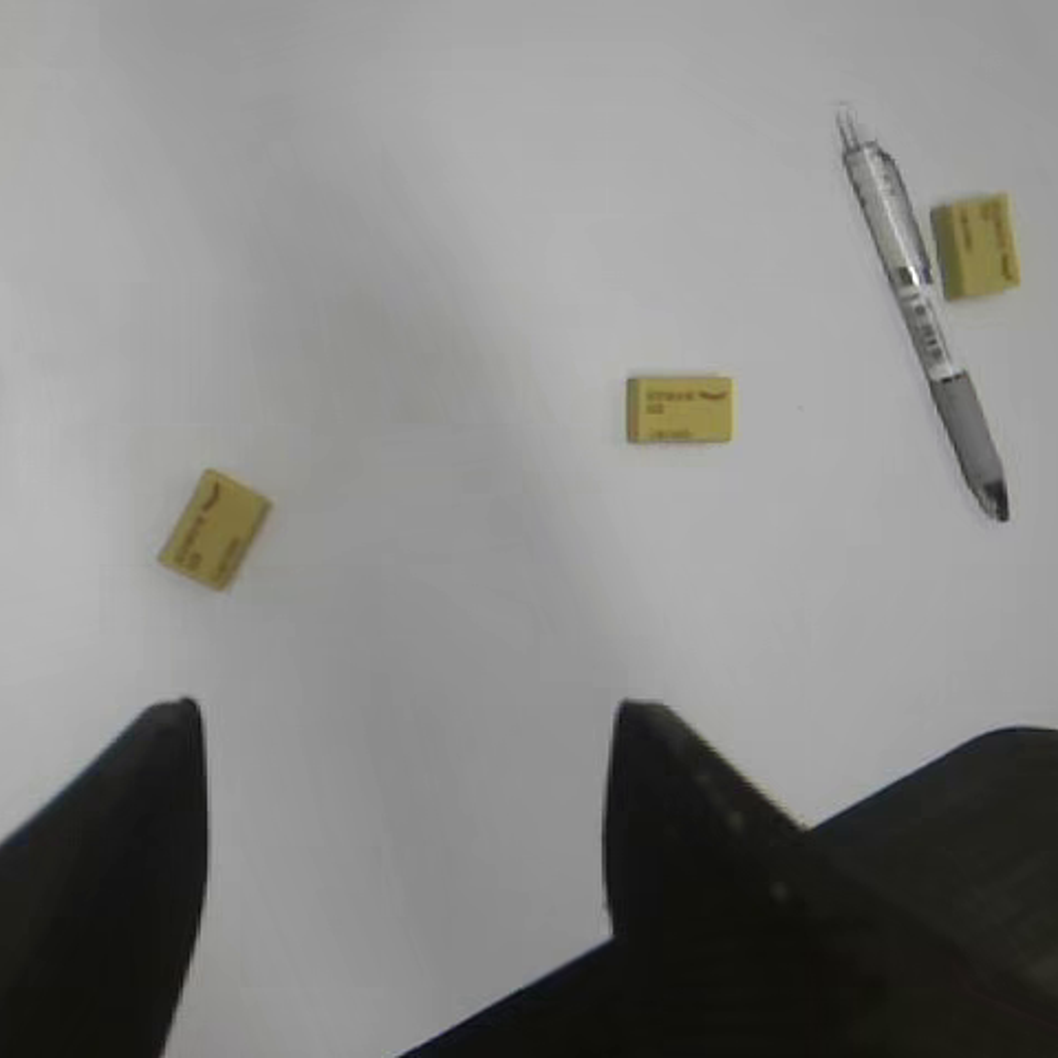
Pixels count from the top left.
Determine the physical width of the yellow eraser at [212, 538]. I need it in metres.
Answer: Looks like 0.022 m.
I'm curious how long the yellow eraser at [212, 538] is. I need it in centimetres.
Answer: 3.1 cm, roughly.
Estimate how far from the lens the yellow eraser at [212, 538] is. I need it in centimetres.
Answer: 32.8 cm.
